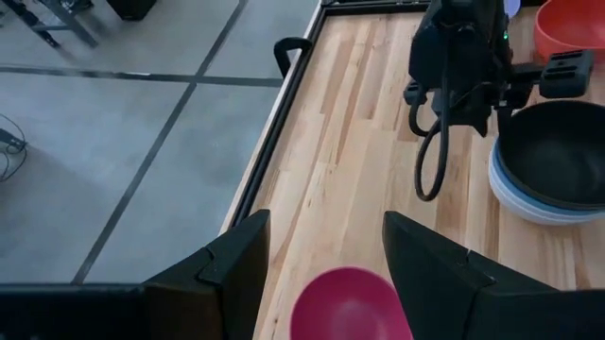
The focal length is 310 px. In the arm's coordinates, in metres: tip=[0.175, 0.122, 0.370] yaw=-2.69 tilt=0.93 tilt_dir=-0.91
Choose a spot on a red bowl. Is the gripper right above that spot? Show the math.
Red bowl: pixel (347, 307)
Spot straight below the gripper: (385, 325)
Gap right in the image ≈ -0.049 m
Gap up in the image ≈ 0.024 m
Image right, in the arm's axes = (cos(yaw), sin(yaw)) = (cos(-2.69), sin(-2.69)) = (-0.900, -0.436)
Image up, in the arm's axes = (-sin(yaw), cos(yaw)) = (0.436, -0.900)
Move = gap right * image right + gap up * image up = -0.049 * (-0.900, -0.436) + 0.024 * (0.436, -0.900) = (0.055, 0.000) m
New position = tip + move = (0.175, 0.122) + (0.055, 0.000) = (0.230, 0.122) m
Distance to move = sqrt(0.055^2 + 0.000^2) = 0.055 m
Lined up (within 0.02 m)? 0.055 >= 0.02, so no
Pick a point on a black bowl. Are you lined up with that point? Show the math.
Black bowl: pixel (551, 155)
Spot straight below the gripper: (385, 325)
Gap right in the image ≈ 0.248 m
Gap up in the image ≈ 0.195 m
Image right, in the arm's axes = (cos(yaw), sin(yaw)) = (cos(-2.69), sin(-2.69)) = (-0.900, -0.436)
Image up, in the arm's axes = (-sin(yaw), cos(yaw)) = (0.436, -0.900)
Move = gap right * image right + gap up * image up = 0.248 * (-0.900, -0.436) + 0.195 * (0.436, -0.900) = (-0.138, -0.284) m
New position = tip + move = (0.175, 0.122) + (-0.138, -0.284) = (0.037, -0.162) m
Distance to move = sqrt((-0.138)^2 + (-0.284)^2) = 0.316 m
Lined up (within 0.02 m)? 0.316 >= 0.02, so no
